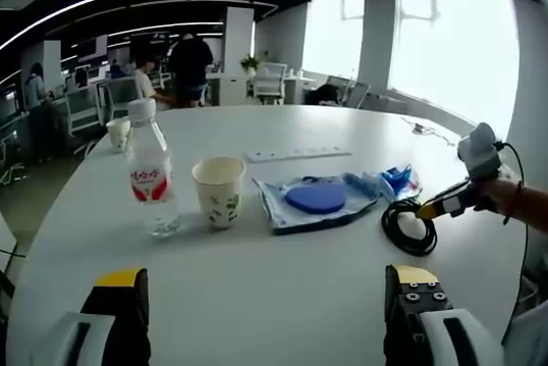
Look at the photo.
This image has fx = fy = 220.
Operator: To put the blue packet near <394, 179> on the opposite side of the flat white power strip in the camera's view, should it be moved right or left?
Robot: left
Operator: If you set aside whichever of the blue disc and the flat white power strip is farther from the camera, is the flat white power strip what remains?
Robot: no
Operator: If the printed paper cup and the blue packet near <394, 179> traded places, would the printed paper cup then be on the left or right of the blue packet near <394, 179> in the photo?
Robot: right
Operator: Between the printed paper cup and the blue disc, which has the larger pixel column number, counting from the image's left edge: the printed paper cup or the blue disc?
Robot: the blue disc
